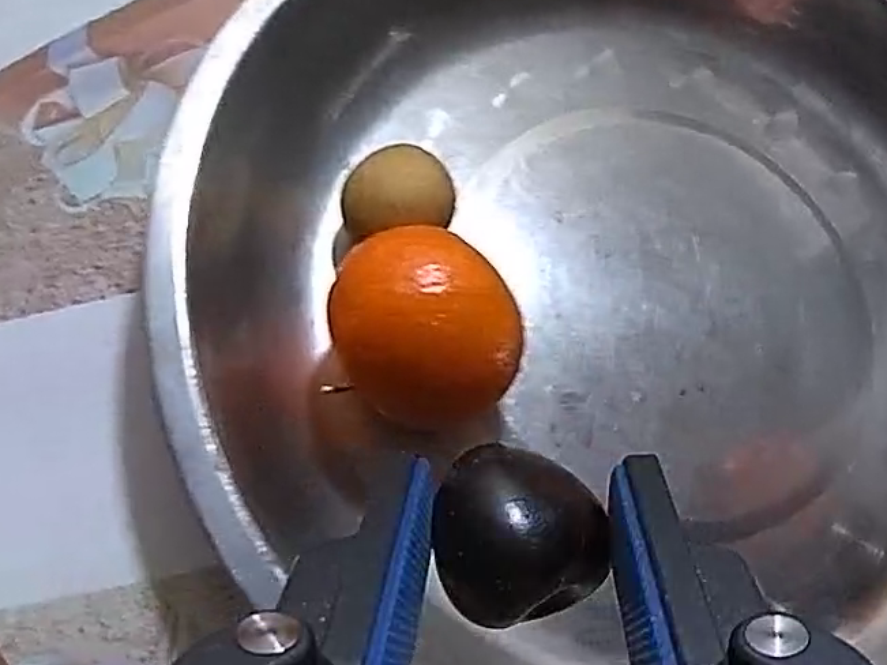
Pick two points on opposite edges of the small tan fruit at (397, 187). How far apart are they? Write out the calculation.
Actual size: about 2.3 cm
Endpoints: (343, 195), (452, 181)
Size in the image = sqrt((452 - 343)^2 + (195 - 181)^2) = 110 px
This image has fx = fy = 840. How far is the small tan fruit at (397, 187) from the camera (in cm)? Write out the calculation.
Distance from the camera = focal length * actual size / size in the image = 840 * 2.3 / 110 = 17.6 cm
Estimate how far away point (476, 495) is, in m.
0.120
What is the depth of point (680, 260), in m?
0.207
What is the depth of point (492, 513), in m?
0.117
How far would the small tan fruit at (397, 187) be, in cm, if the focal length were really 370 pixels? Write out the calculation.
Distance from the camera = focal length * actual size / size in the image = 370 * 2.3 / 110 = 7.7 cm
